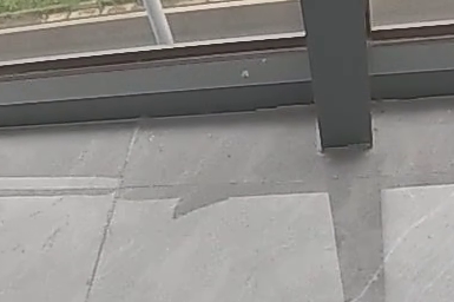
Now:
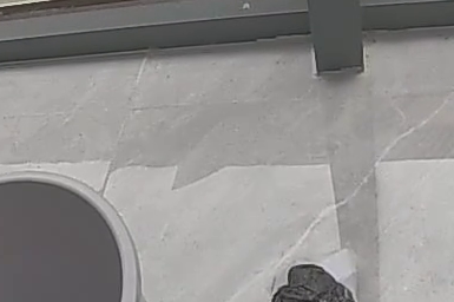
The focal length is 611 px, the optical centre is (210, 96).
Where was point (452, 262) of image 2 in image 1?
out of view
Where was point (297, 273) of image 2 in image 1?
out of view
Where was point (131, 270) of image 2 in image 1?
out of view
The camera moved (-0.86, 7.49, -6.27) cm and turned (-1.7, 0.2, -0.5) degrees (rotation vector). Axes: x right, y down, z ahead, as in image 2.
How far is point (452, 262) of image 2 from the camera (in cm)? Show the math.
In image 1: out of view, so can't triangulate
Estimated depth ≈ 57.8 cm
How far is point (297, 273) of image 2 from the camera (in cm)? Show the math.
In image 1: out of view, so can't triangulate
Estimated depth ≈ 52.8 cm
